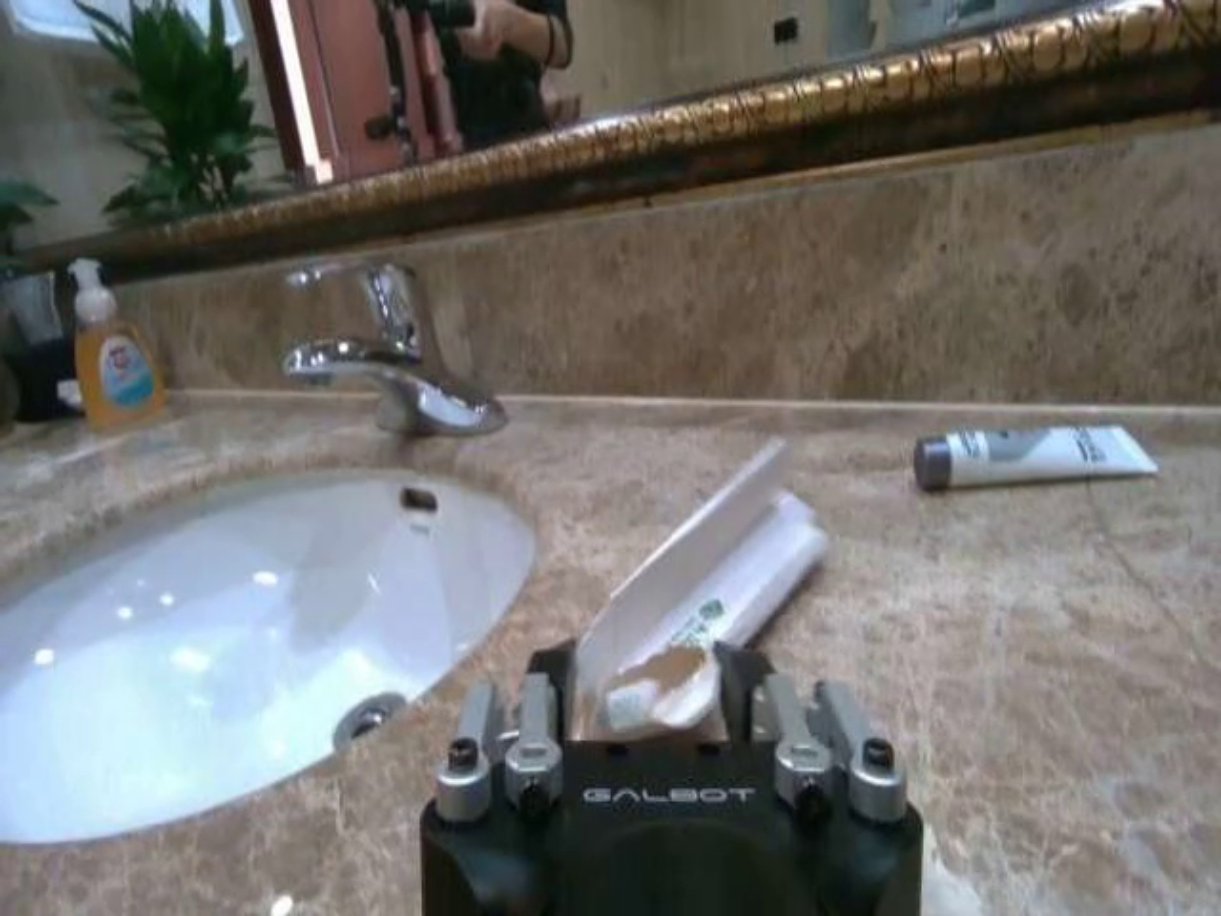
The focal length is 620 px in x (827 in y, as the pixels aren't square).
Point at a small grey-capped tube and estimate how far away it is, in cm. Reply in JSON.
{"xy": [1033, 457], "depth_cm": 32.9}
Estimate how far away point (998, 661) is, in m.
0.234
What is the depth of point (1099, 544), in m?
0.282
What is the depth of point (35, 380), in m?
0.891
